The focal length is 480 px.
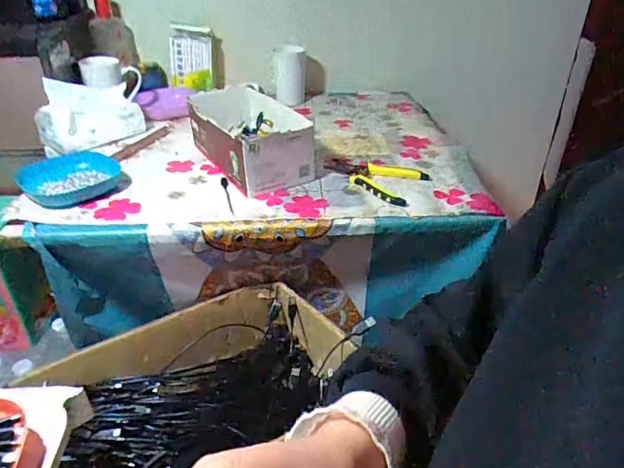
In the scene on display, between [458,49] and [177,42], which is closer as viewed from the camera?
[458,49]

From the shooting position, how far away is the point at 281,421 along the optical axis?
0.65 m

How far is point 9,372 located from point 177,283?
372 mm

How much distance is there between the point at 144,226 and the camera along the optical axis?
0.68m

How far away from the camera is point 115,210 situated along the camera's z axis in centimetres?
70.3

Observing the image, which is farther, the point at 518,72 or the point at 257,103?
the point at 518,72

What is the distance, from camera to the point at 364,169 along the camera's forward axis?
804 millimetres

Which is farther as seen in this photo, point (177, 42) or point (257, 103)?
point (177, 42)

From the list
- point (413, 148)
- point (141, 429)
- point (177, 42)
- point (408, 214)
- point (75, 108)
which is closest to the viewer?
point (141, 429)

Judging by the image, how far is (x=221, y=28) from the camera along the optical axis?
39.91 inches

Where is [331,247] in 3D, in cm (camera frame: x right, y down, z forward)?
(3.0, 2.0, 71.5)

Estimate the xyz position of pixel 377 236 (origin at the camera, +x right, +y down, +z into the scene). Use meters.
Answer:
(0.099, 0.003, 0.713)

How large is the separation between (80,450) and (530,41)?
105.4 centimetres

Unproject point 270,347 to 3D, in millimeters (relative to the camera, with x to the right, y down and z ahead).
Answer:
(-67, 184, 772)

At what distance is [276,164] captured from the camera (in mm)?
718

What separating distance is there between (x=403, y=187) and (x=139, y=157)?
1.471ft

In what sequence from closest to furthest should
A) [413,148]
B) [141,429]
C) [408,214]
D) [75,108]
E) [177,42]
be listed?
[141,429] < [408,214] < [75,108] < [413,148] < [177,42]

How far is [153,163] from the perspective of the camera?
808 millimetres

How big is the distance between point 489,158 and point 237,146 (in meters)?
0.87

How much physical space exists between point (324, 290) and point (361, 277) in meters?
0.07

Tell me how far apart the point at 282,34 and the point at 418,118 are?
33.2 cm

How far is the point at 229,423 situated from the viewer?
0.63 m

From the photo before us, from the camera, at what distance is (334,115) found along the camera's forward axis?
1.05m
